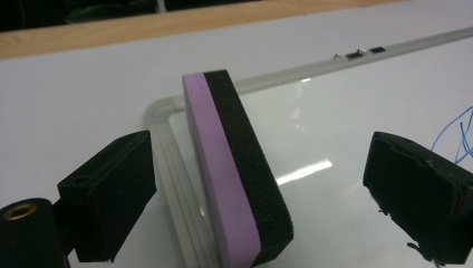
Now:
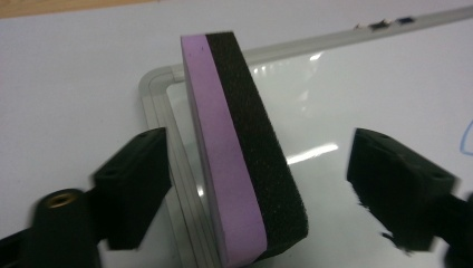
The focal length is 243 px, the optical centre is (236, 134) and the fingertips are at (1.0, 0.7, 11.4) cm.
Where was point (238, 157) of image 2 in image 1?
[235, 176]
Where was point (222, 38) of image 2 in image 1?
[218, 76]
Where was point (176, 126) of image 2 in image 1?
[179, 151]
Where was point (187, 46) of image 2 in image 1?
[189, 83]
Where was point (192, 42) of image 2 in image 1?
[192, 80]
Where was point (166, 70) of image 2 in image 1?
[168, 101]
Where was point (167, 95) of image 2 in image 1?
[170, 123]
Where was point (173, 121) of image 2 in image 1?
[175, 146]
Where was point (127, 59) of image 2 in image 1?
[132, 91]
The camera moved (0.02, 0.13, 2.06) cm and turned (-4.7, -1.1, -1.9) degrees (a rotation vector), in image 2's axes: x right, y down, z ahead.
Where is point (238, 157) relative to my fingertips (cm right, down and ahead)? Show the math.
Match in image 1: (235, 176)
Lens distortion: small
Corrected for the turn = (235, 176) rotated by (4.7, 1.1, 1.9) degrees = (239, 156)
Parallax in x = 239 - 238 = 1 px, too small to triangulate
Estimated depth ~ 8.7 cm
Right of the camera = (x - centre x) * depth / focal length = (238 - 236) * 8.7 / 243 = 0.1 cm
Down from the camera = (y - centre y) * depth / focal length = (157 - 134) * 8.7 / 243 = 0.8 cm
From the fingertips = (right, down, depth) - fingertips = (0.1, 0.8, 8.7) - (1.0, 0.7, 11.4) = (-0.9, 0.1, -2.7) cm
Between the fingers? maybe
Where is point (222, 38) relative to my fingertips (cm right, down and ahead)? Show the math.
Match in image 1: (218, 76)
Lens distortion: small
Corrected for the turn = (218, 76) rotated by (4.7, 1.1, 1.9) degrees = (225, 54)
Parallax in y = 54 - 38 = 16 px
Pixels from centre = 54 - 134 = -80 px
Depth = (focal length * move down - pixels from centre * move ahead) / parallax = (243 * 0.13 - (-80) * 2.06) / 16 = (31.59 - (-164.8)) / 16 = 196.39 / 16 = 12.3 cm
Right of the camera = (x - centre x) * depth / focal length = (222 - 236) * 12.3 / 243 = -0.7 cm
Down from the camera = (y - centre y) * depth / focal length = (38 - 134) * 12.3 / 243 = -4.9 cm
From the fingertips = (right, down, depth) - fingertips = (-0.7, -4.9, 12.3) - (1.0, 0.7, 11.4) = (-1.7, -5.6, 0.9) cm
Between the fingers? no
